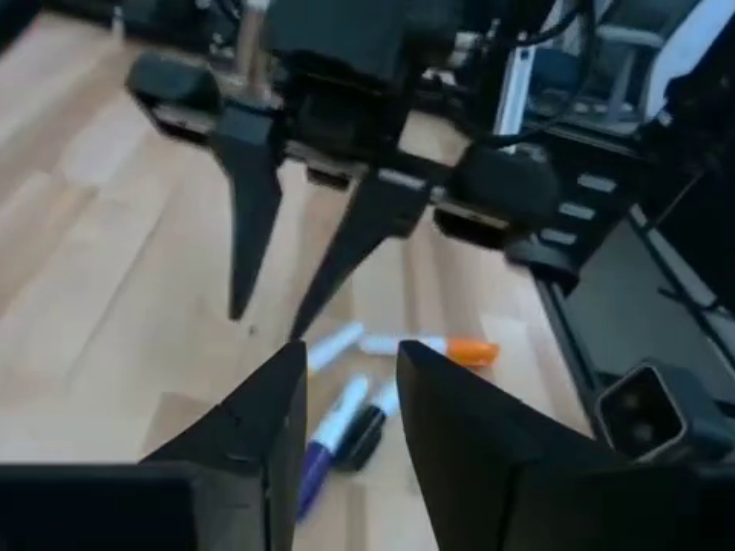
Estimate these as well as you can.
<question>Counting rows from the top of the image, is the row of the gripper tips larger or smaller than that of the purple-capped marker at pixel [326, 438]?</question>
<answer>The row number is smaller for the gripper tips.</answer>
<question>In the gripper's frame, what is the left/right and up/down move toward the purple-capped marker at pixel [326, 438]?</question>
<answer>It's 3mm left and 87mm down in the gripper's frame.</answer>
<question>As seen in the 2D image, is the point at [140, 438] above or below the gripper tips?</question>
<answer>The point at [140, 438] appears below the gripper tips in the 2D image.</answer>
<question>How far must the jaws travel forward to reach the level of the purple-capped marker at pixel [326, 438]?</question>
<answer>87mm or so.</answer>
